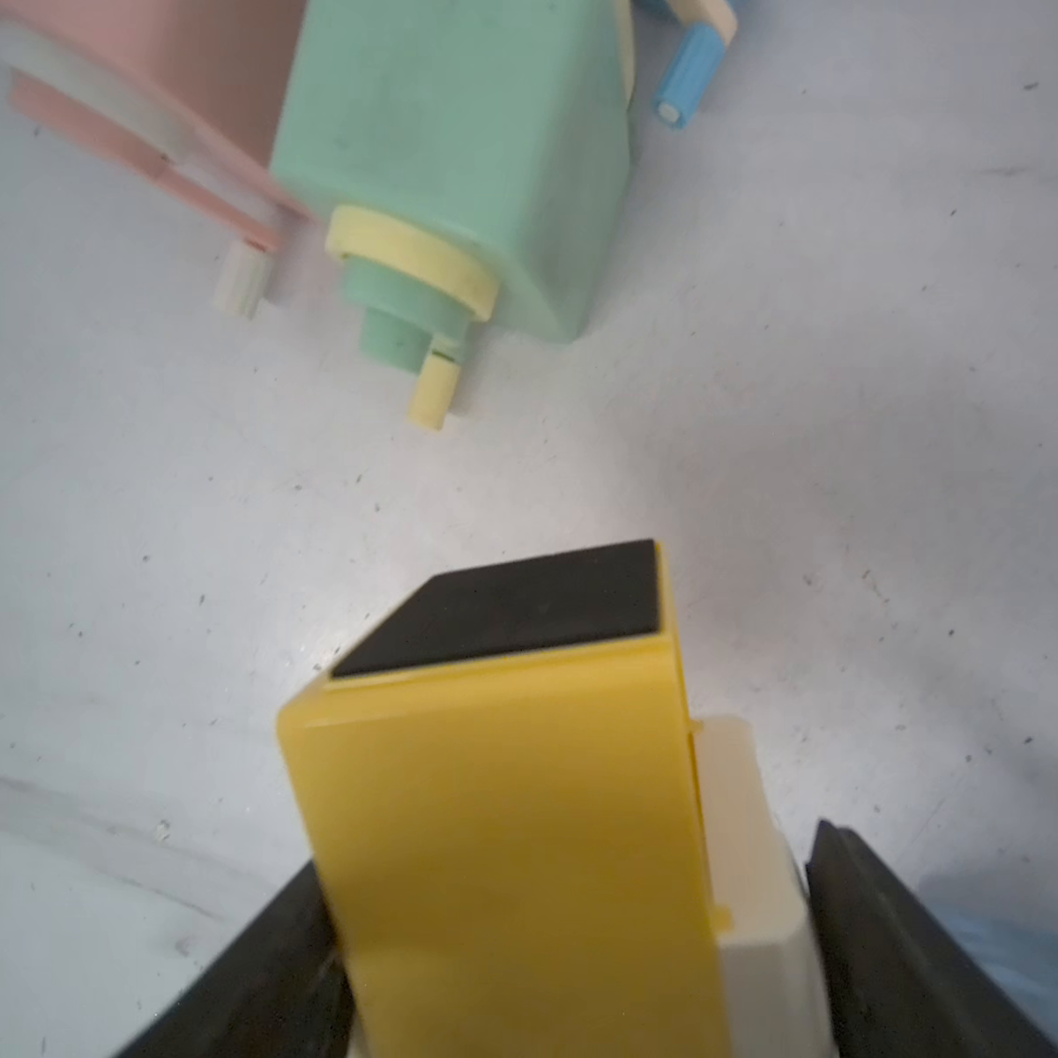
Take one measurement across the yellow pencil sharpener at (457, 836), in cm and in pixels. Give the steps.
True span ≈ 4.5 cm
Edges: (316, 861), (700, 795)
Span in the image = √((700 - 316)² + (861 - 795)²) = 390 px
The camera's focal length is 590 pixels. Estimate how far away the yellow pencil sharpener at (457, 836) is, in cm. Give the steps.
Distance = focal length × true span / span in the image = 590 × 4.5 / 390 = 6.8 cm
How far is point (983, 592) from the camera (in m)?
0.170
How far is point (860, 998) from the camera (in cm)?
7.3
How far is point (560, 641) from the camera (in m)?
0.069
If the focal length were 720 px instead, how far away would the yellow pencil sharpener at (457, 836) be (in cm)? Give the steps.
Distance = focal length × true span / span in the image = 720 × 4.5 / 390 = 8.3 cm
